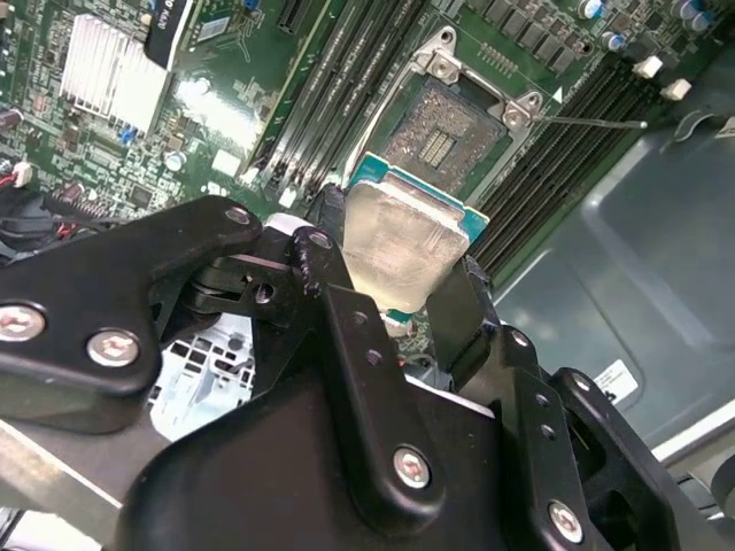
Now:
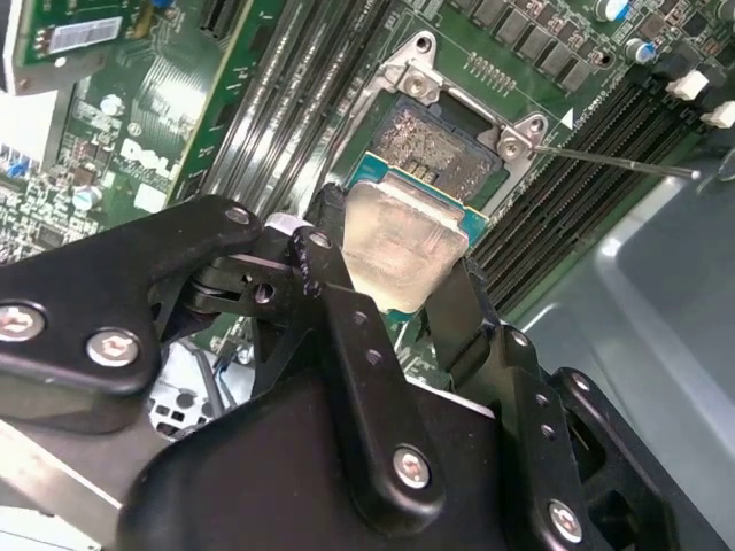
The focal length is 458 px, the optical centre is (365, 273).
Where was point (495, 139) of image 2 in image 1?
[501, 111]
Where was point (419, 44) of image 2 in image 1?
[443, 36]
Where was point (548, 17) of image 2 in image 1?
[542, 16]
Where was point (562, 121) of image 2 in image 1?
[553, 96]
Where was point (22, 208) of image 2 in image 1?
[121, 170]
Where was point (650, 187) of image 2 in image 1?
[625, 150]
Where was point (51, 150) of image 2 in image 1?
[153, 122]
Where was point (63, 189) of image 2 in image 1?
[156, 155]
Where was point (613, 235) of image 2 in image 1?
[597, 191]
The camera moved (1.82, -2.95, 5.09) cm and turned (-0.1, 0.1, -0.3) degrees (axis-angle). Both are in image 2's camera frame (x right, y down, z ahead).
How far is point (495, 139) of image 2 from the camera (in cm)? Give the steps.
Same point in image 1: (501, 111)
Lens distortion: small
Without the rotation = (501, 111) rotated by (0.1, -0.1, 0.3) degrees = (501, 111)
Shift in y = 111 − 139 = -28 px
Pixels from centre = 111 − 273 = -162 px
Depth = (focal length × move down − pixels from centre × move ahead) / shift = (458 × (-2.95) − (-162) × 5.09) / (-28) = (-1351.1 − (-824.58)) / (-28) = -526.52 / (-28) = 18.8 cm
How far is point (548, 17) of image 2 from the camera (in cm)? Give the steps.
Same point in image 1: (542, 16)
Lens distortion: small
Without the rotation = (542, 16) rotated by (0.1, -0.1, 0.3) degrees = (543, 16)
Shift in x = 543 − 548 = -5 px, too small to triangulate
Depth by eye ≈ 16.1 cm
